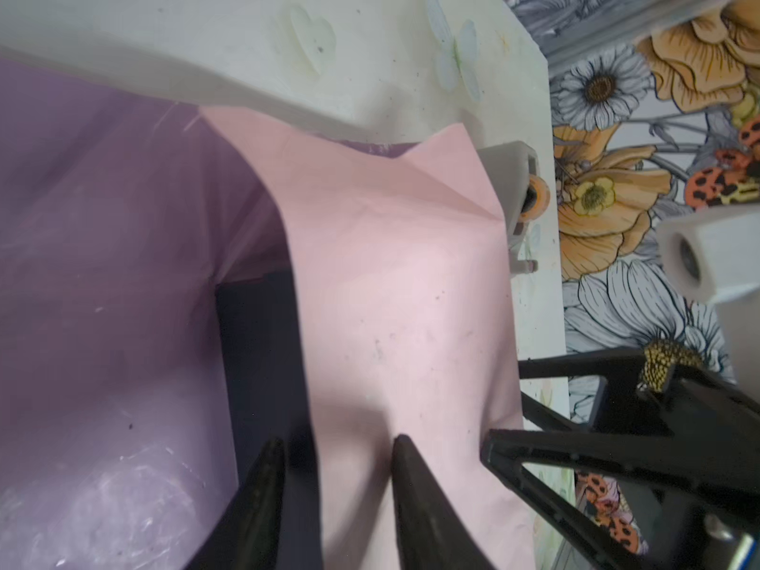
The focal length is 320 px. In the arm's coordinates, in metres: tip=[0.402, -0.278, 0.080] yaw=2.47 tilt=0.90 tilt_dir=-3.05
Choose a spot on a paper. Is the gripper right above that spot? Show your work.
Paper: at (410, 373)
Spot straight below the gripper: (337, 459)
Offset right in the picture ~ 0.021 m
Offset up in the picture ~ 0.022 m
Picture right, in the arm's axes = (cos(yaw), sin(yaw)) = (cos(2.47), sin(2.47)) = (-0.783, 0.622)
Picture up, in the arm's axes = (-sin(yaw), cos(yaw)) = (-0.622, -0.783)
Move = offset right * picture right + offset up * picture up = 0.021 * (-0.783, 0.622) + 0.022 * (-0.622, -0.783) = (-0.030, -0.004) m
Target = tip + move = (0.402, -0.278) + (-0.030, -0.004) = (0.372, -0.282) m
Length of the move = sqrt((-0.030)**2 + (-0.004)**2) = 0.030 m
Lined up (within 0.02 m)? 0.030 >= 0.02, so no
